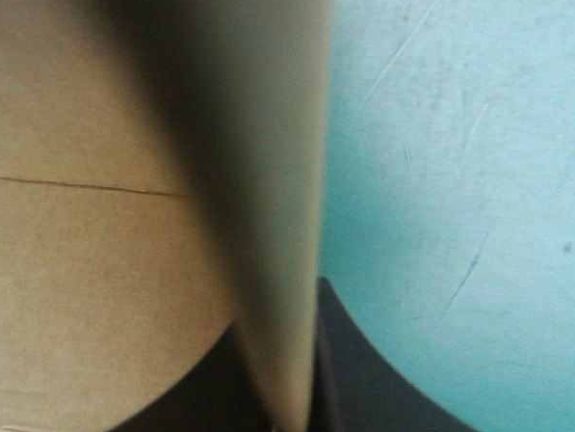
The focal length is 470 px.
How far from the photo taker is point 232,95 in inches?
7.42

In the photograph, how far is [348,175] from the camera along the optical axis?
19.7 cm

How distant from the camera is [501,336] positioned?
7.98 inches

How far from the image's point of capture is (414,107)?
0.619 ft

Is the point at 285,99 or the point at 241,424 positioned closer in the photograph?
the point at 241,424

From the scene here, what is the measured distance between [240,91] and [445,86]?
0.08m

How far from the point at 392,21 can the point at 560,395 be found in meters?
0.17

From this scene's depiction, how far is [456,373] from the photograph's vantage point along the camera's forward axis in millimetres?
208

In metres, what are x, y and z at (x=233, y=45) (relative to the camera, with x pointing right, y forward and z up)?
(-0.021, 0.184, 0.067)

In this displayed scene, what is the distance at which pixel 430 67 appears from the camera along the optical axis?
0.607 feet

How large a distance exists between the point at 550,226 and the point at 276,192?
4.34 inches

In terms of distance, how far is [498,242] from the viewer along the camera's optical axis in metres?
0.20

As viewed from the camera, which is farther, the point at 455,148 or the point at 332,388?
the point at 455,148

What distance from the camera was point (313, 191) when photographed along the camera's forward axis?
199 millimetres

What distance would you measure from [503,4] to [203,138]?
12.7 cm

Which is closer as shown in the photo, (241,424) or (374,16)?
(241,424)

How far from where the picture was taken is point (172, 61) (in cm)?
18.5

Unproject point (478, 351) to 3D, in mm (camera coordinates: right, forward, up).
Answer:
(80, 205, -56)

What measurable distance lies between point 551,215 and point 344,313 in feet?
0.43

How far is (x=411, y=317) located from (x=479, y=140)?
0.258 feet

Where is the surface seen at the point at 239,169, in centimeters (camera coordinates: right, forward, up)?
(-2.0, 19.6, 1.9)
